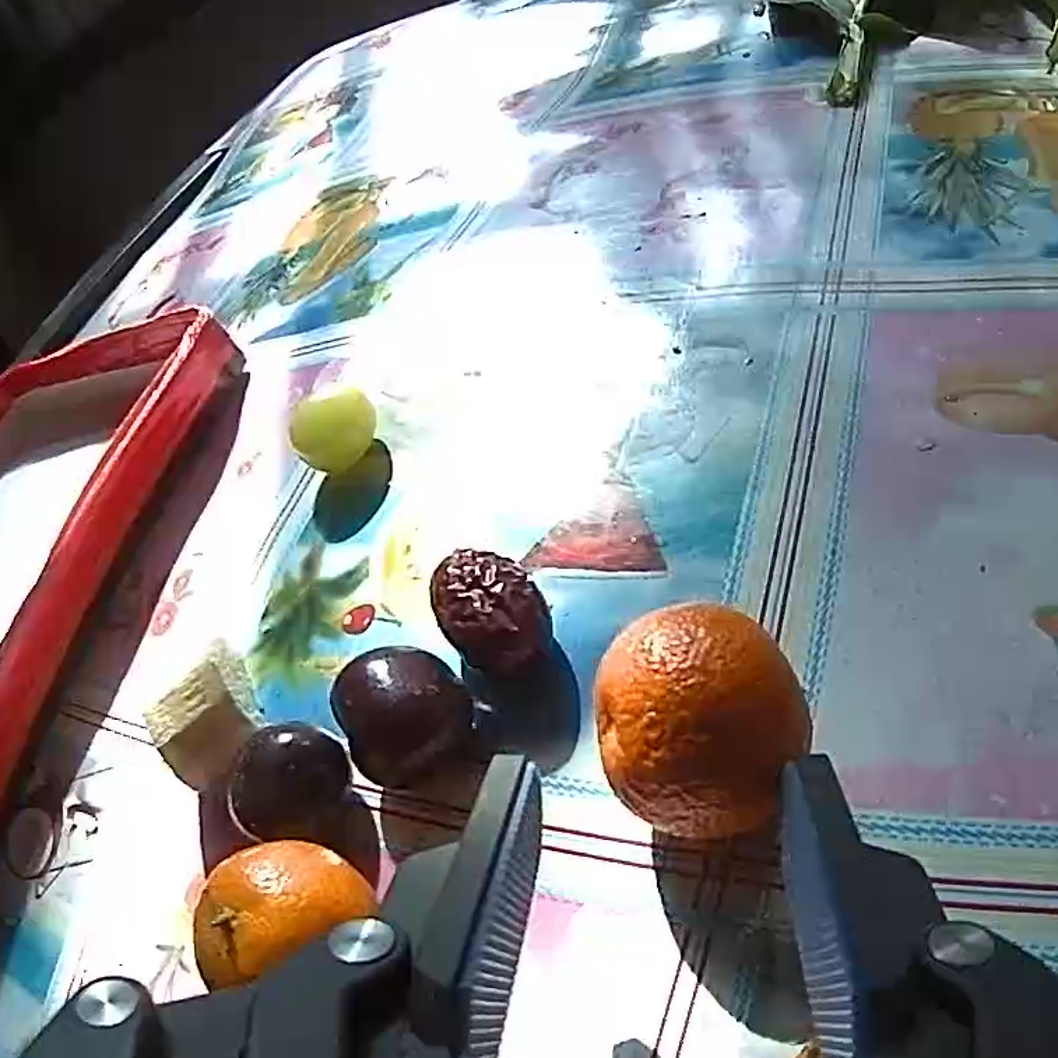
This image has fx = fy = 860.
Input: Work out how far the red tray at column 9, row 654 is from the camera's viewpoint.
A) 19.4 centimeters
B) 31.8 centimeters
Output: A
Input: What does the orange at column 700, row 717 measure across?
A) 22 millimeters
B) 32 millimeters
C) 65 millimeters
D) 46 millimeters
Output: B
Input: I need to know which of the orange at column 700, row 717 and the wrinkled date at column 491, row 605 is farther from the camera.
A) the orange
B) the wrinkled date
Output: B
